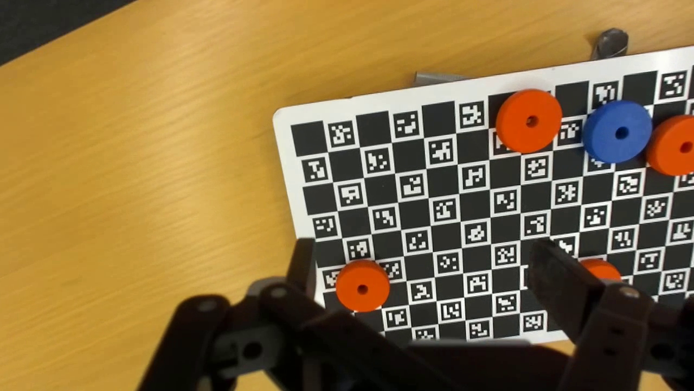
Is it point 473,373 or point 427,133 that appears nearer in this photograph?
point 473,373

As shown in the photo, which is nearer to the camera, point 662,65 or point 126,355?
point 662,65

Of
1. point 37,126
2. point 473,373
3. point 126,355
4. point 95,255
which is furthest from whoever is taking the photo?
point 126,355

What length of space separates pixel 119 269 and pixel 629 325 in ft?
1.005

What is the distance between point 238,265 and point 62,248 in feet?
0.417

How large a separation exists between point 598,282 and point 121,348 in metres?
0.328

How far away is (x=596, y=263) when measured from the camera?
27.1 centimetres

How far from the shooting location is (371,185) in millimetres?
256

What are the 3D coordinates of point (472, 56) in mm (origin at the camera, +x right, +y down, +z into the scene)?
(78, -89, 250)

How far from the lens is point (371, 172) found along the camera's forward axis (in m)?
0.253

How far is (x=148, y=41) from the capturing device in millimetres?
248

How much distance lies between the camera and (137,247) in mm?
286

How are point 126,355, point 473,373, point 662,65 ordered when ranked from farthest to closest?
point 126,355 → point 662,65 → point 473,373

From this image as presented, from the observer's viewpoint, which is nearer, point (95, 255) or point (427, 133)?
point (427, 133)

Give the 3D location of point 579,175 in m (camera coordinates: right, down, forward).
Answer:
(0.148, -0.014, 0.255)

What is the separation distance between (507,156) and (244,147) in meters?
0.170

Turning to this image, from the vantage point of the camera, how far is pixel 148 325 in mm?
303

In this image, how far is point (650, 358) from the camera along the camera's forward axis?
0.368ft

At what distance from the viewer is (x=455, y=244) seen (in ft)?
0.890

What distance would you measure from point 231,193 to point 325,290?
0.309ft

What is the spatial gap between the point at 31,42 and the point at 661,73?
38.3 cm

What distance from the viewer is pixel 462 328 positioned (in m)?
0.295

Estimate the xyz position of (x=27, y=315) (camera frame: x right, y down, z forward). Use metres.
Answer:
(-0.243, 0.089, 0.302)
